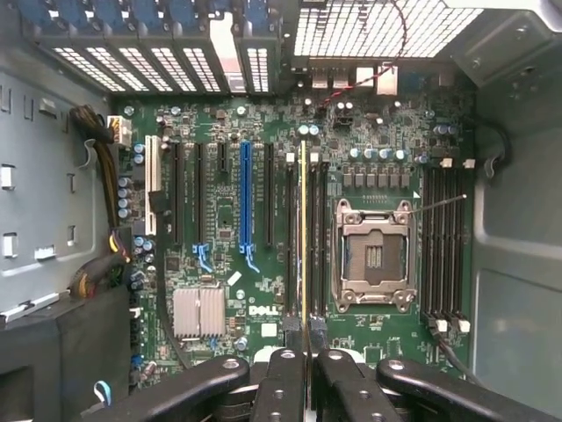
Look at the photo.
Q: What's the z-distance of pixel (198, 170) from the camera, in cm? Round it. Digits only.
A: 30
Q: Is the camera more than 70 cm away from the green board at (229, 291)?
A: no
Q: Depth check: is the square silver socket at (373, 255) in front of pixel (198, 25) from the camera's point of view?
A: no
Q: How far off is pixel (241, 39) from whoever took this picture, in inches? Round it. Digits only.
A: 8
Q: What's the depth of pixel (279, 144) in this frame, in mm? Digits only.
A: 311
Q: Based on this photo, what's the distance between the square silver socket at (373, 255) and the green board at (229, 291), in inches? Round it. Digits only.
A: 5
